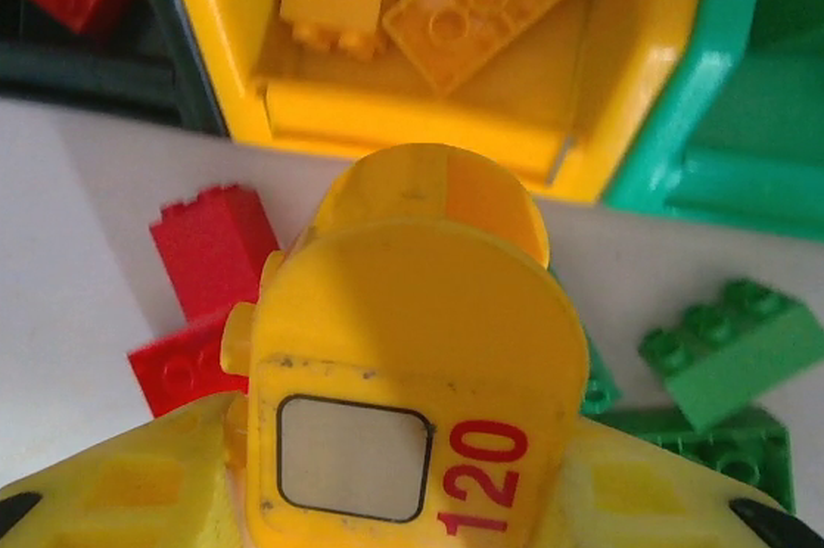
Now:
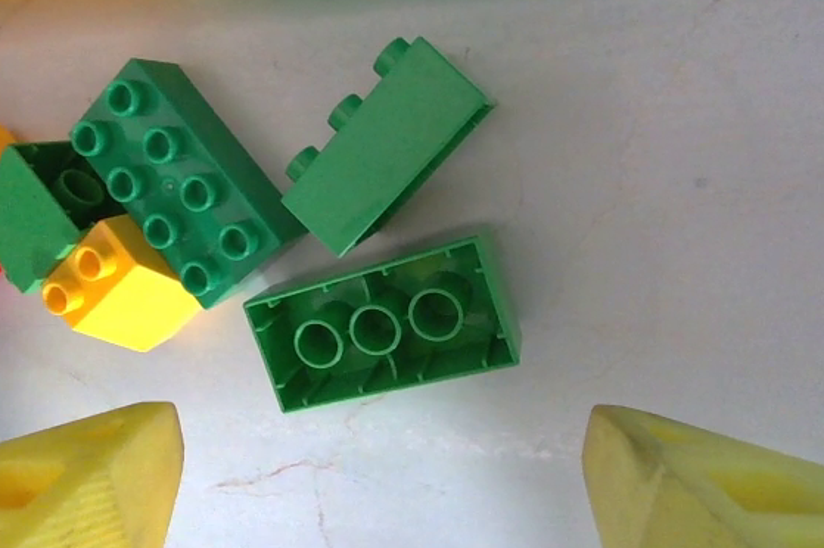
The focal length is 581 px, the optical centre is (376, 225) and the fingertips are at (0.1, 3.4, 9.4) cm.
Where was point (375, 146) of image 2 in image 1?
[751, 364]
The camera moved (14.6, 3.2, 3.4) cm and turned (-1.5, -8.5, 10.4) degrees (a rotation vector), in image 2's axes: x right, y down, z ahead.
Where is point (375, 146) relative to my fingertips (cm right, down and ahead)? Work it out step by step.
Same point in image 1: (751, 364)
Lens distortion: small
Without the rotation = (751, 364) rotated by (1.5, 8.5, -10.4) degrees = (905, 278)
Parallax in x = 905 - 375 = 530 px
Pixels from centre = 905 - 376 = 529 px
Depth = (focal length · move right - pixels from centre · move ahead) / parallax = (581 · 14.6 - 529 · 3.4) / 530 = (8482.6 - 1798.6) / 530 = 6684 / 530 = 12.6 cm
Right of the camera = (x - centre x) · depth / focal length = (375 - 376) · 12.6 / 581 = 0.0 cm
Down from the camera = (y - centre y) · depth / focal length = (146 - 225) · 12.6 / 581 = -1.7 cm
From the fingertips = (right, down, depth) - fingertips = (0.0, -1.7, 12.6) - (0.1, 3.4, 9.4) = (-0.1, -5.1, 3.2) cm
Would the fingertips close on that exact spot? no
